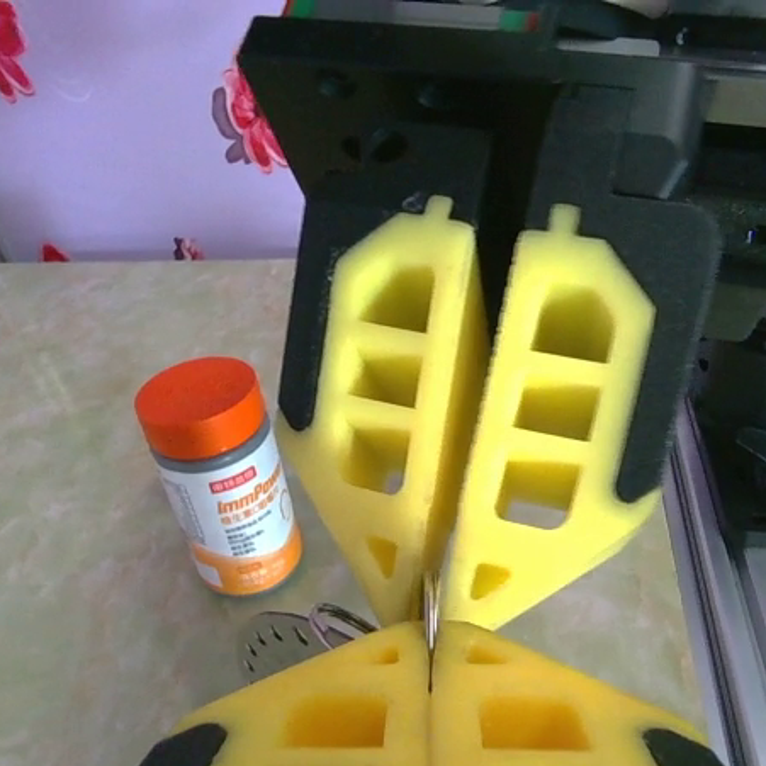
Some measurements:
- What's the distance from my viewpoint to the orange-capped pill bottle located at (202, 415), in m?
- approx. 0.266 metres
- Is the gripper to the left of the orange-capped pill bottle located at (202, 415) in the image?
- no
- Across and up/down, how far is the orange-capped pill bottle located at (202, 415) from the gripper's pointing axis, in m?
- left by 0.092 metres, down by 0.060 metres
